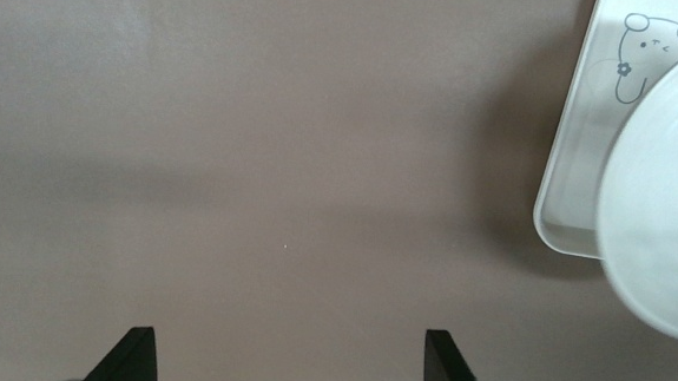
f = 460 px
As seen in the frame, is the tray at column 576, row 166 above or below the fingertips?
above
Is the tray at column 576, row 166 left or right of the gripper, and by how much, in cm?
21.1 right
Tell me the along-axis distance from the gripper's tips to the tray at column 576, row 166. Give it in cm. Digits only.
19.7
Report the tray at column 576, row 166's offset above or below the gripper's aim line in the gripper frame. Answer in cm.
5.8 up
